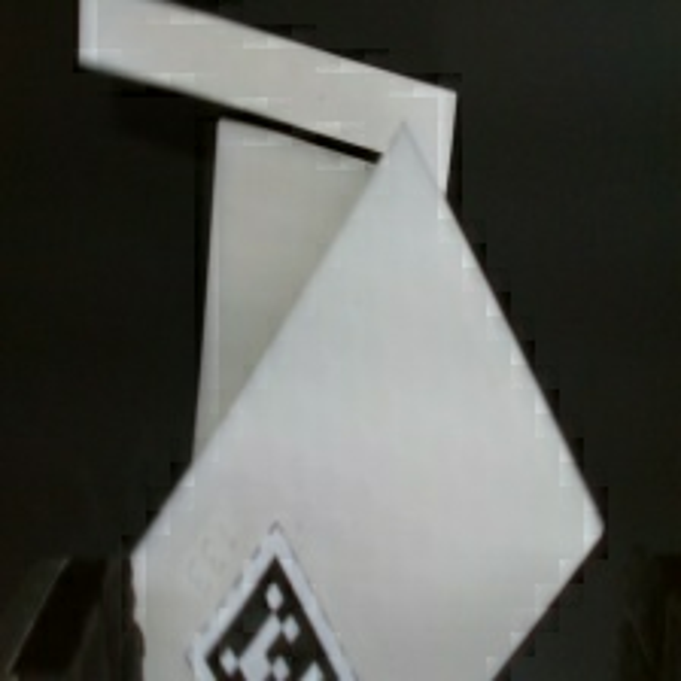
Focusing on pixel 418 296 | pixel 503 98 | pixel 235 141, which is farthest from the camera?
pixel 503 98

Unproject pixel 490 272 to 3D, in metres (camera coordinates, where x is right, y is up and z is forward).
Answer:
(0.078, 0.019, 0.257)

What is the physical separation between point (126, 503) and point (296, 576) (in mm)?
210

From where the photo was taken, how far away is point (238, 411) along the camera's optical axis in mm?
92

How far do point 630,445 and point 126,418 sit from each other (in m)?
0.28

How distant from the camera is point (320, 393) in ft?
0.30

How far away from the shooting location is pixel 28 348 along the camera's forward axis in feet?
0.85

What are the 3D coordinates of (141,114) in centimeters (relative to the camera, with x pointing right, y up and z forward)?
(-10.4, 6.3, 24.6)

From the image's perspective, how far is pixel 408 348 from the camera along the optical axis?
89 millimetres

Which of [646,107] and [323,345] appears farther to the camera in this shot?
[646,107]

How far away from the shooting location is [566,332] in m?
0.26

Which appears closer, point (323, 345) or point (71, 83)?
point (323, 345)

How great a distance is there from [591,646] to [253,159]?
0.863 feet

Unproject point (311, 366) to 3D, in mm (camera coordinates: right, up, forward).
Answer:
(-6, -3, 90)

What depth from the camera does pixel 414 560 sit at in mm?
94

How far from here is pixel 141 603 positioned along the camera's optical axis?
0.316 ft

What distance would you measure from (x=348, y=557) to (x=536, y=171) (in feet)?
0.64

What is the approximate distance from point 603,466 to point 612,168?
0.302 ft

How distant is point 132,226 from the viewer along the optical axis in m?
0.25

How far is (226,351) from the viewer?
12.4 centimetres

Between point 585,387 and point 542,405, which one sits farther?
point 585,387

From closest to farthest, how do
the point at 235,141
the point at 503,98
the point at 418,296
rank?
1. the point at 418,296
2. the point at 235,141
3. the point at 503,98

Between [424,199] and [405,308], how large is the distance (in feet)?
0.04
